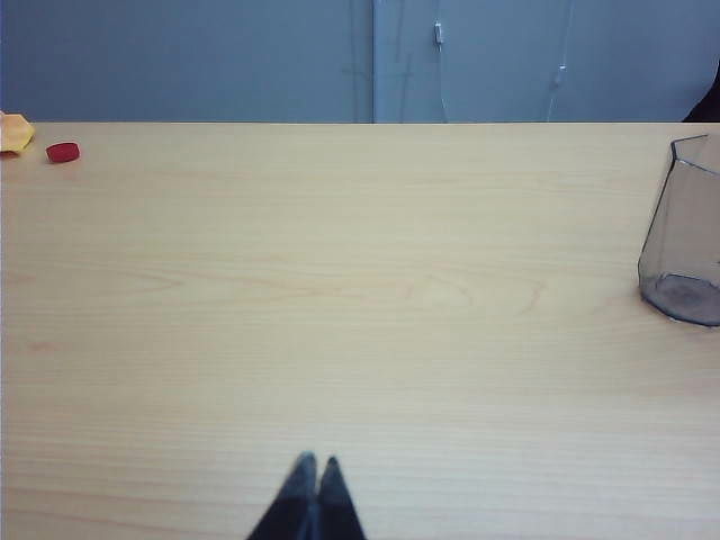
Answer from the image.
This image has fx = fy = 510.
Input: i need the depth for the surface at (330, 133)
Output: I'd estimate 66.1 cm.
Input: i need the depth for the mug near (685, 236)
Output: I'd estimate 30.6 cm.
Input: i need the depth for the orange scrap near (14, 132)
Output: I'd estimate 61.7 cm.
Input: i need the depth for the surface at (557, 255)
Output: I'd estimate 40.4 cm.
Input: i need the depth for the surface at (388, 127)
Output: I'd estimate 67.6 cm.
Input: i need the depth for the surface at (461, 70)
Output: I'd estimate 174.6 cm.
